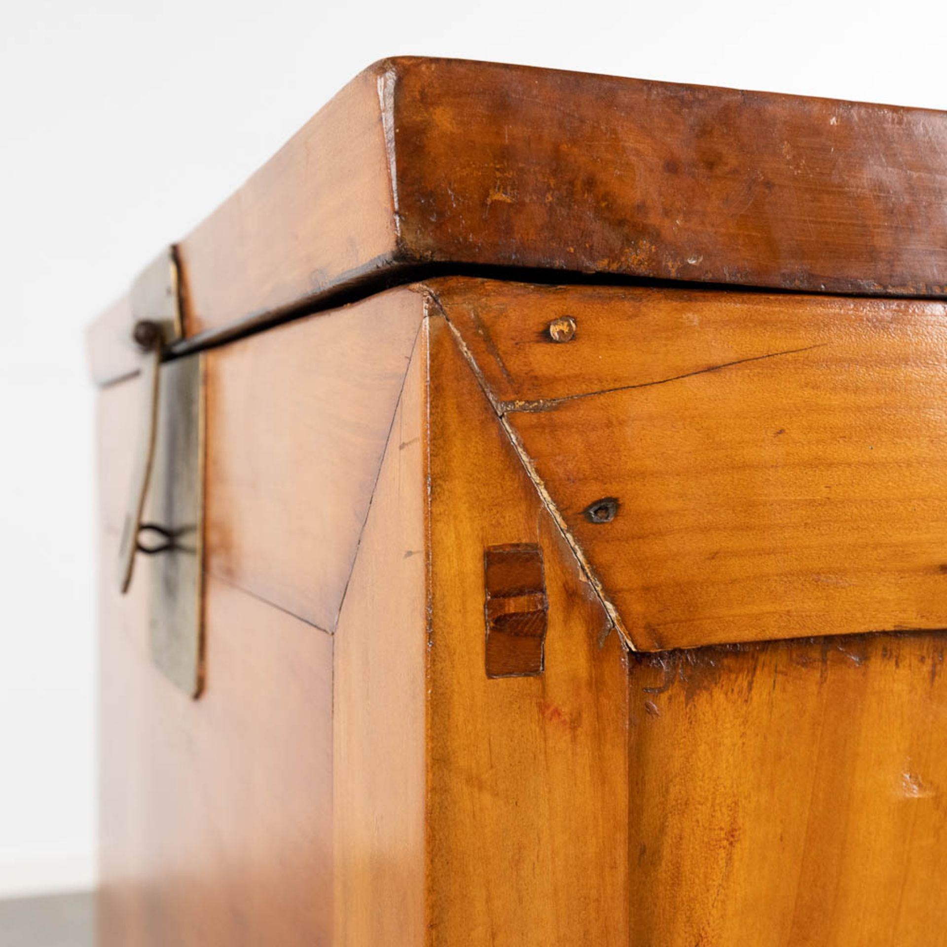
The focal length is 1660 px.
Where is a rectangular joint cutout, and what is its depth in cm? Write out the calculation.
Pixel: (514, 610)
Opposite edges: (513, 543), (516, 676)
Size in the image = √((516 - 513)² + (676 - 543)²) = 133 px
True size ≈ 2.9 cm
Depth = focal length · true size / size in the image = 1660 · 2.9 / 133 = 36.2 cm
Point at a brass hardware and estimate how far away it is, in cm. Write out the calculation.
Pixel: (166, 481)
Opposite edges: (159, 258), (182, 689)
Size in the image = √((182 - 159)² + (689 - 258)²) = 432 px
True size ≈ 15.3 cm
Depth = focal length · true size / size in the image = 1660 · 15.3 / 432 = 58.8 cm
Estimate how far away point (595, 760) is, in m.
0.373
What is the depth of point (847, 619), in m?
0.394
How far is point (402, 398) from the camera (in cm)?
36.9
